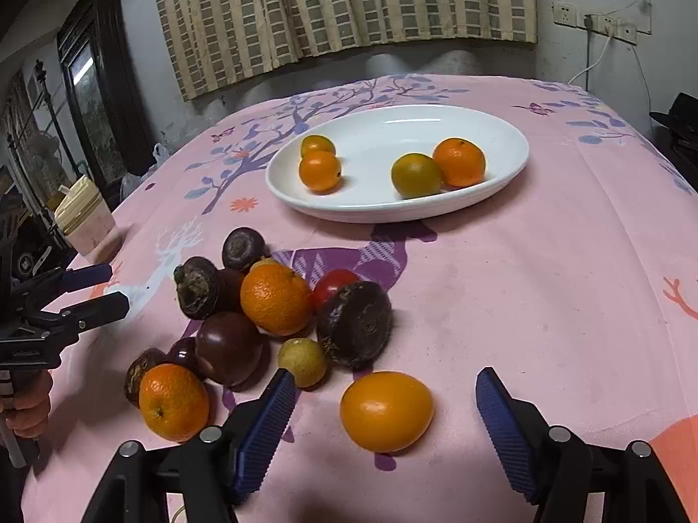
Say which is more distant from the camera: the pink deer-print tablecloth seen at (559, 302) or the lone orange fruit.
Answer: pink deer-print tablecloth
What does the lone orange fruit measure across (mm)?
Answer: 39
